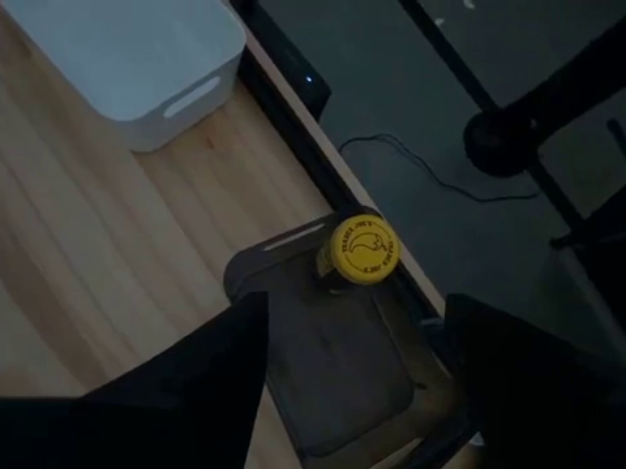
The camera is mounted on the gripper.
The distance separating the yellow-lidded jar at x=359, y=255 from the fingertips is 19 cm.
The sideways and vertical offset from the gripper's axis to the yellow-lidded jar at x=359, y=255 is 2 cm to the right and 6 cm down.
